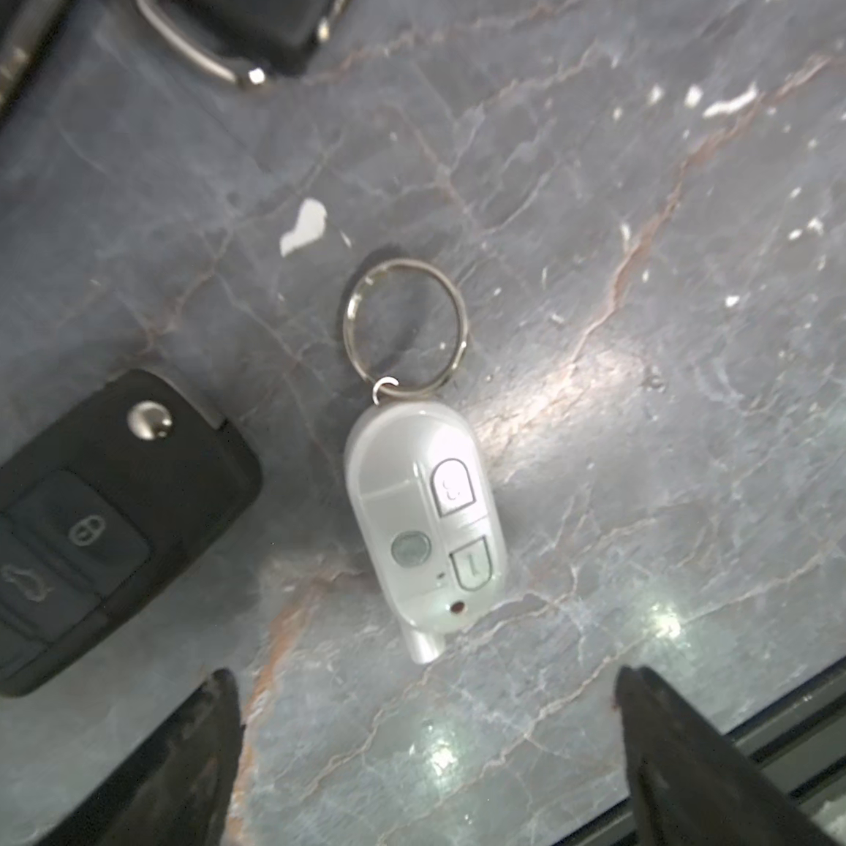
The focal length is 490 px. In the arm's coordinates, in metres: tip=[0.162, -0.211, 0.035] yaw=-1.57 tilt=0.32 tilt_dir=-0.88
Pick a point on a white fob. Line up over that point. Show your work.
White fob: pixel (428, 530)
Going straight down, the gripper lands at: (408, 626)
Error right in the image ≈ 0.004 m
Error up in the image ≈ 0.023 m
Image right, in the arm's axes = (cos(yaw), sin(yaw)) = (cos(-1.57), sin(-1.57)) = (0.001, -1.000)
Image up, in the arm's axes = (-sin(yaw), cos(yaw)) = (1.000, 0.001)
Move = error right × image right + error up × image up = 0.004 × (0.001, -1.000) + 0.023 × (1.000, 0.001) = (0.023, -0.004) m
New position = tip + move = (0.162, -0.211) + (0.023, -0.004) = (0.185, -0.215) m
Distance to move = √(0.023² + (-0.004)²) = 0.023 m
Already lined up (within 0.02 m)? 0.023 ≥ 0.02, so no
